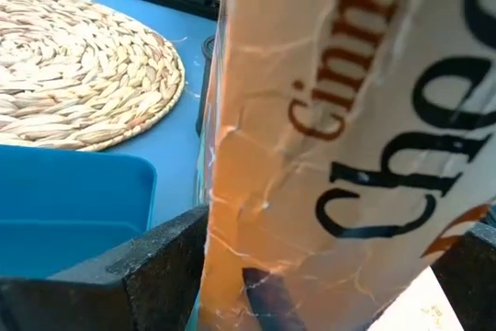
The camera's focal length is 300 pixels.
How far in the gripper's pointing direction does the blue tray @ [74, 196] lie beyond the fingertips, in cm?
8.0 cm

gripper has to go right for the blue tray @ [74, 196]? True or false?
false

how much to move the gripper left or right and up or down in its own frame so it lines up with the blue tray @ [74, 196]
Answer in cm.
15.4 cm left, then 2.9 cm down

